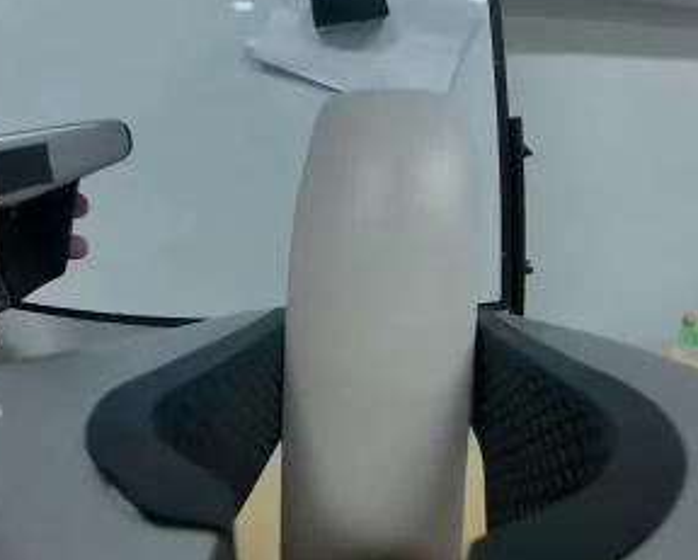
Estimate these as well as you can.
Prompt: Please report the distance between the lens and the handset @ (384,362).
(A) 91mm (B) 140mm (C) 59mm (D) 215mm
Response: A

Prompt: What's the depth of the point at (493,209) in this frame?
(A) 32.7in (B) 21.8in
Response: B

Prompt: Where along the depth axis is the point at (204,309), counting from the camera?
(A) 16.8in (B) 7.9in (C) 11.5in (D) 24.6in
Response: D

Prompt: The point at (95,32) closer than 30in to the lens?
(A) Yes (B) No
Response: A

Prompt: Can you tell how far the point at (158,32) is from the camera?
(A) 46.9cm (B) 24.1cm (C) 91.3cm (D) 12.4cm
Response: A

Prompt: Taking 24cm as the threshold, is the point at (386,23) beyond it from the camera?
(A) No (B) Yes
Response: B

